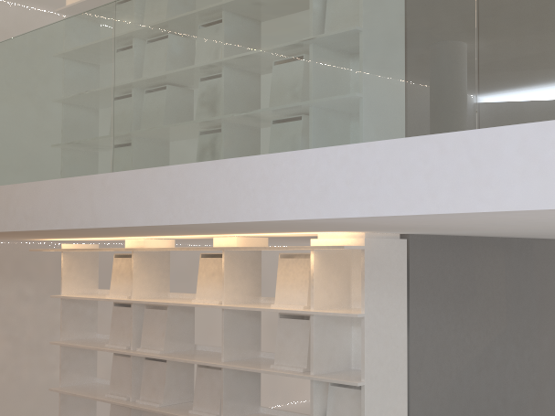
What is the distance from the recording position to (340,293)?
4311 mm

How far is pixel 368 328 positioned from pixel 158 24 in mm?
1719

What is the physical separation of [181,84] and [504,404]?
2.88 m

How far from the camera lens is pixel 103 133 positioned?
3609mm

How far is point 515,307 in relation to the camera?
493cm

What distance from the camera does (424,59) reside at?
2393mm

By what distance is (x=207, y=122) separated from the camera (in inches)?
122

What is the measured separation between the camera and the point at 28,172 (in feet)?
13.3

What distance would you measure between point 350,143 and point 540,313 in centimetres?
310

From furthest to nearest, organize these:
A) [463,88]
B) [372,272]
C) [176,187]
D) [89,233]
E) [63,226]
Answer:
[89,233], [372,272], [63,226], [176,187], [463,88]

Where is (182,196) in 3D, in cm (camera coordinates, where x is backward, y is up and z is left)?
(-302, 4, 35)

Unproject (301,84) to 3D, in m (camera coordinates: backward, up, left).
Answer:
(-2.76, 0.42, -0.08)

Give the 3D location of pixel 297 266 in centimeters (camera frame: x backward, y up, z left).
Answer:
(-437, -32, -11)

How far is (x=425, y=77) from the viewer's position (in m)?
2.39

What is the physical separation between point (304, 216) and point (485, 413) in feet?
8.68

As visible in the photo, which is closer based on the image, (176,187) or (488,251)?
(176,187)

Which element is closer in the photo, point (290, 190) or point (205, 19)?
point (290, 190)

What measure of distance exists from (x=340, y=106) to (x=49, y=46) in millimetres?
1911

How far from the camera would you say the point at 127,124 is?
3484 millimetres

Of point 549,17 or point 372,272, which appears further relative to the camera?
point 372,272

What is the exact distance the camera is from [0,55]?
4327mm

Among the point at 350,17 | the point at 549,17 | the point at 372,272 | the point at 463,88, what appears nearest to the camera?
the point at 549,17

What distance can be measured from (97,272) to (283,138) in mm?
3705
